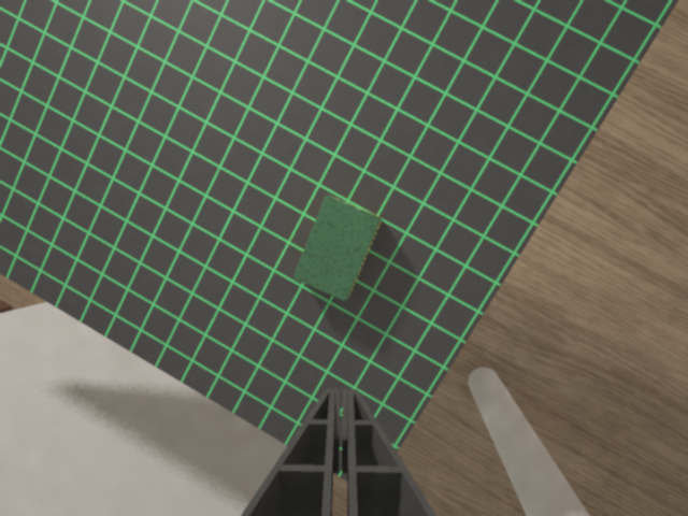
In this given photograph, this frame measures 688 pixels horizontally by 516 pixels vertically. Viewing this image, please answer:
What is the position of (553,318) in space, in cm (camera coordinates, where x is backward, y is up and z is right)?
(-118.5, -17.5, 60.1)

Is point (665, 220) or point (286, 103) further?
point (665, 220)

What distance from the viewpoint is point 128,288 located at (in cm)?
49.1

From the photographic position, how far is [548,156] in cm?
42.1

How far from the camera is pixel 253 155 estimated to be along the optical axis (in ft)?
1.502

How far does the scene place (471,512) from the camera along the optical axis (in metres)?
1.270

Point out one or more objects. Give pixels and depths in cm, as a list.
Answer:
- sponge (337, 247): 42.1 cm

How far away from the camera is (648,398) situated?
117.5 cm

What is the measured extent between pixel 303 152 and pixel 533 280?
95.4 centimetres

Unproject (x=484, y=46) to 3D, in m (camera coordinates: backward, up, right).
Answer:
(-0.418, 0.215, 0.143)

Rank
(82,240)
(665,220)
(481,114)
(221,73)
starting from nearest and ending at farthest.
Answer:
(481,114)
(221,73)
(82,240)
(665,220)

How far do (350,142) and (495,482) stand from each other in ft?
4.027

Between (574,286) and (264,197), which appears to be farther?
(574,286)

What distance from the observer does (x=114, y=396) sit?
2.651ft

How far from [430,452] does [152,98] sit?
121.7cm

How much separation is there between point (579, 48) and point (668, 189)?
95.7 cm

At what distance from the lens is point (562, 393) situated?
1202mm

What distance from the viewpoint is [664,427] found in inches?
46.35
